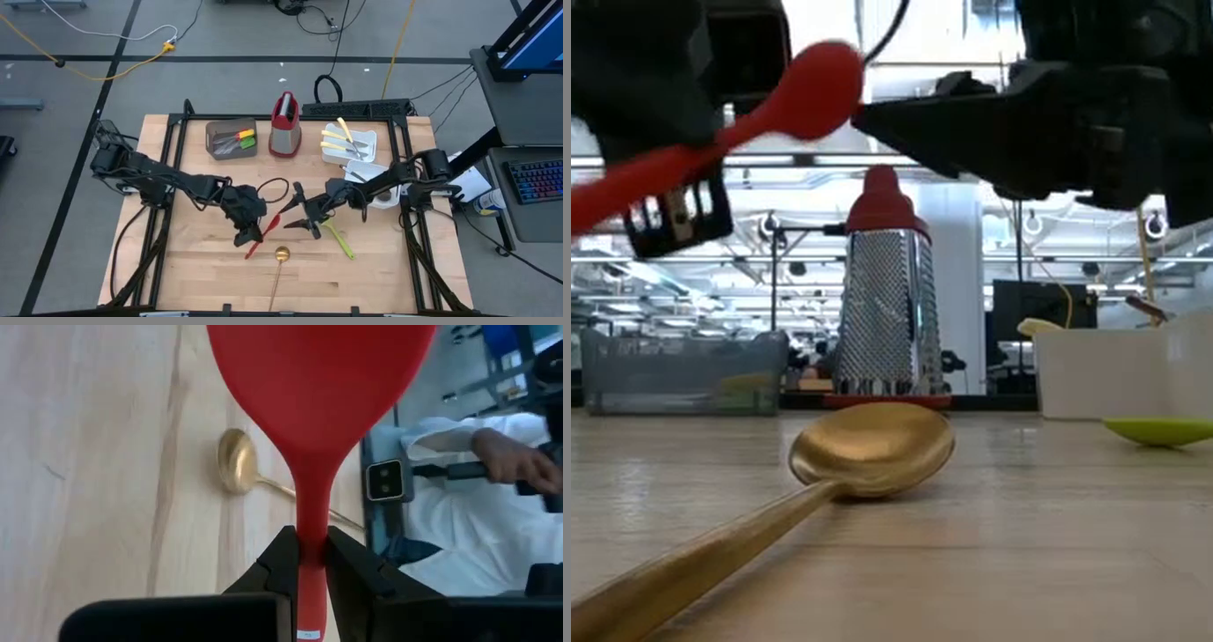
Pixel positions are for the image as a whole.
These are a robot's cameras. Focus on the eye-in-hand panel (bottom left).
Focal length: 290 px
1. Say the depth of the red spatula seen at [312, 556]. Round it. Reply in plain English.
The distance from the camera to the red spatula seen at [312, 556] is 9 cm.
